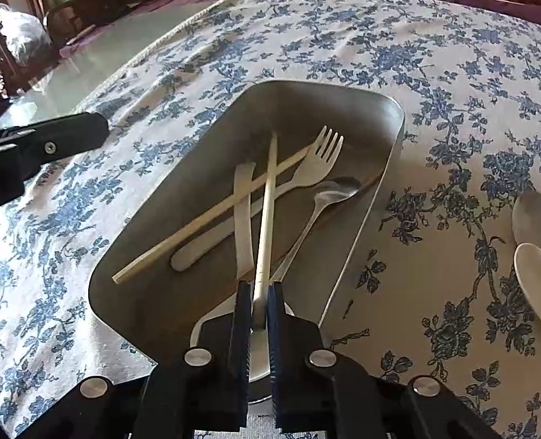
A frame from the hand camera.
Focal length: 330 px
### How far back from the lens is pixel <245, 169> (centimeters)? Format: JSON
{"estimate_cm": 24.7}

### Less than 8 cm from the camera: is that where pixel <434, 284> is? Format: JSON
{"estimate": false}

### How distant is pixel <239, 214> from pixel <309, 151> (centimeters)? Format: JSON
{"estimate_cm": 7.9}

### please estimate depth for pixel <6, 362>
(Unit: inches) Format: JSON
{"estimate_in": 7.5}

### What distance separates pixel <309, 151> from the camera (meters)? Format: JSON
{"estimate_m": 0.246}

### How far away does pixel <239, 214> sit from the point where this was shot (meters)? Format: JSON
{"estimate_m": 0.208}

